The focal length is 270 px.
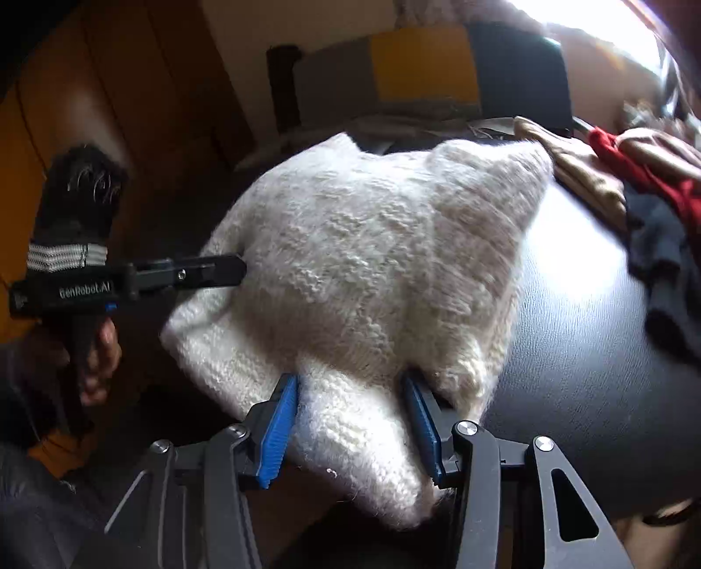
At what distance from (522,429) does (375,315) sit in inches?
4.25

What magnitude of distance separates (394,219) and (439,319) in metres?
0.052

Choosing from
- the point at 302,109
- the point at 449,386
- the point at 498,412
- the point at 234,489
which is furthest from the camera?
the point at 302,109

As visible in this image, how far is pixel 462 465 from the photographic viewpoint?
0.210ft

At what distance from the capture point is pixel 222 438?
0.225 ft

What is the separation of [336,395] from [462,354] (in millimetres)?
54

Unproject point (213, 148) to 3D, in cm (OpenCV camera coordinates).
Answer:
(-74.5, -86.8, 116.2)

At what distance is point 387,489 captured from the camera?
7.7 cm

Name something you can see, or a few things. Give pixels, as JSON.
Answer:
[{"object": "striped cushion", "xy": [425, 65]}]

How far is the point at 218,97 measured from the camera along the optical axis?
1.079 meters

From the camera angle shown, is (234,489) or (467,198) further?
(467,198)

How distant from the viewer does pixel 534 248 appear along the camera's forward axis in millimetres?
191

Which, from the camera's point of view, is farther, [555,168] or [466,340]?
[555,168]

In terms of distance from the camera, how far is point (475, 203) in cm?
10.5

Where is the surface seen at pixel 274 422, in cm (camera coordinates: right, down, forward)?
(-2.5, 3.9, 8.2)

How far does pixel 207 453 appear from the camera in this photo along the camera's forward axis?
0.199ft

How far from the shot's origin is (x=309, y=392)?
0.114m

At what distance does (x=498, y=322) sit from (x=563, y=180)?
0.287m
